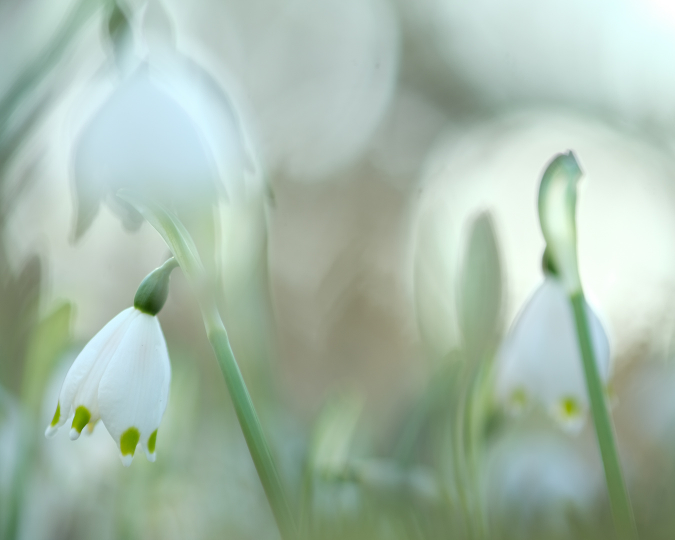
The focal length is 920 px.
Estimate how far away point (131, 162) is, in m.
0.151
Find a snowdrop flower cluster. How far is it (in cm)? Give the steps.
Pixel: (121, 374)
Opposite edges: (75, 439), (172, 258)
Apparent span = sqrt((172 - 75)^2 + (439 - 258)^2) = 205 px
Physical span ≈ 3.1 cm
Depth = focal length * physical span / apparent span = 920 * 3.1 / 205 = 13.9 cm
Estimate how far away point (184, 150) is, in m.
0.150
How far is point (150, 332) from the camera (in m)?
0.141
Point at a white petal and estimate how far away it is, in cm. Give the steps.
Pixel: (136, 382)
Opposite edges: (123, 460), (150, 316)
Apparent span = sqrt((150 - 123)^2 + (460 - 316)^2) = 147 px
Physical span ≈ 2.2 cm
Depth = focal length * physical span / apparent span = 920 * 2.2 / 147 = 13.8 cm
